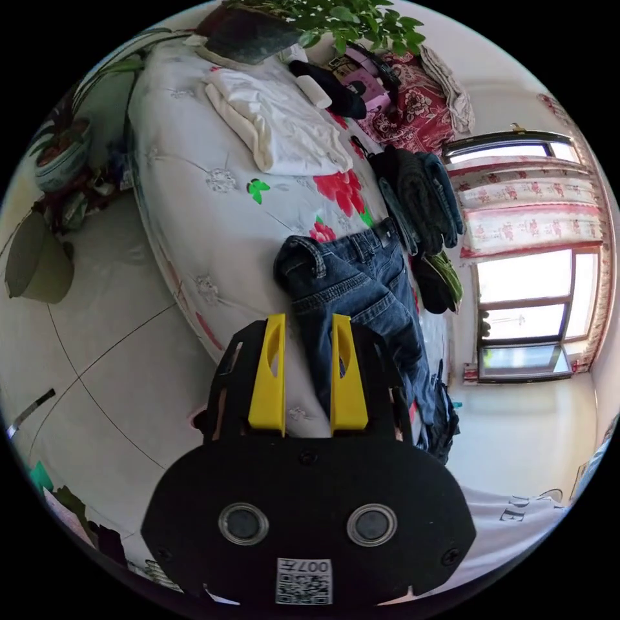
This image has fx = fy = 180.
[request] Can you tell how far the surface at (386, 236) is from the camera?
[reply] 44.2 cm
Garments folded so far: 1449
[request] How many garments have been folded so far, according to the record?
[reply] According to the record, 1449 garments have been folded so far.
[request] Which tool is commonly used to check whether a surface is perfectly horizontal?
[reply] A spirit level.
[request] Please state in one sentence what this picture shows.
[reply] The picture is a fisheye view of a bright room in which a black gripper with yellow fingers is positioned before a bed with clothing laid on it.
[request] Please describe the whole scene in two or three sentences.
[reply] A bed with a pale, floral-patterned cover carries blue jeans, a white garment, folded dark clothes and a reddish patterned fabric. Potted plants and a bucket-like container stand near the bed on a light tiled floor, while a window with pink and white patterned curtains lets in daylight. A black gripper with two yellow fingers occupies the foreground.
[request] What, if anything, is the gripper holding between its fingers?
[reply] Nothing appears to be held.
